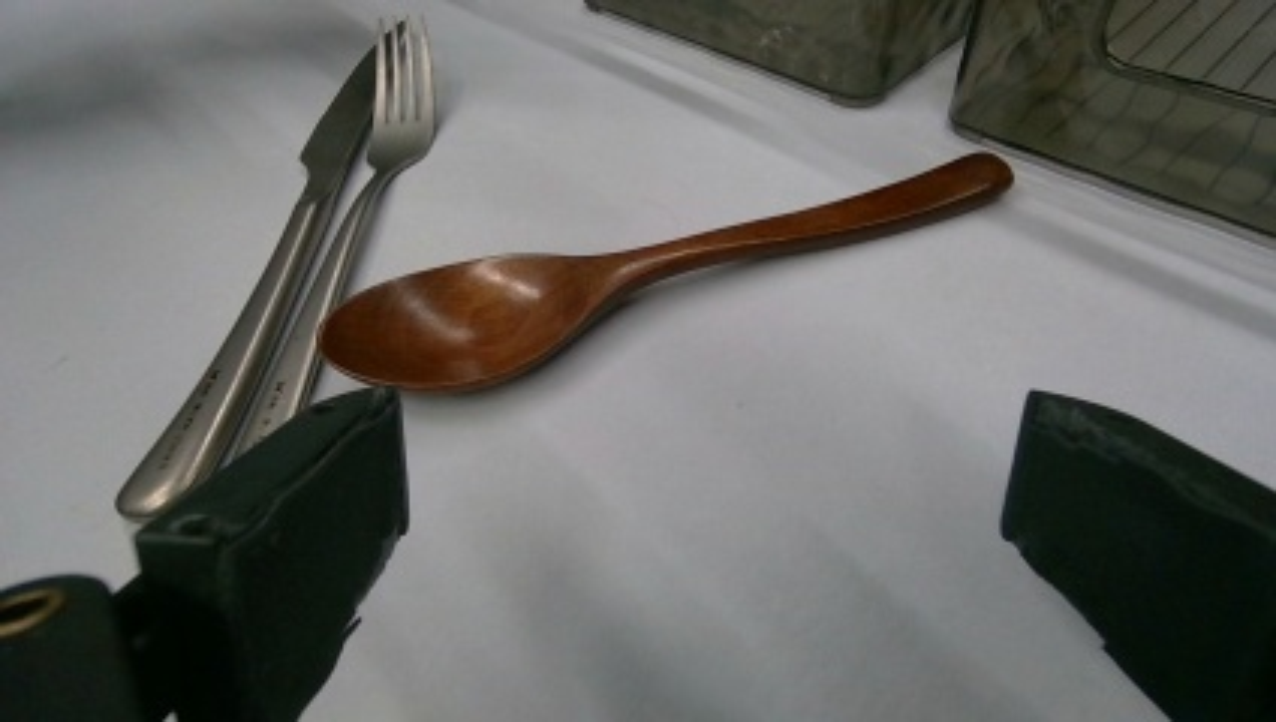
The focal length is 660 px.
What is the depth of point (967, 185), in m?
0.17
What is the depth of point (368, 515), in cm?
7.2
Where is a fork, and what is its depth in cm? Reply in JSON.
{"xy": [401, 142], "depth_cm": 22.9}
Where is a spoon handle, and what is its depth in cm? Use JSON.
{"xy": [967, 182], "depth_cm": 17.1}
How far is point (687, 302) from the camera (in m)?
0.17
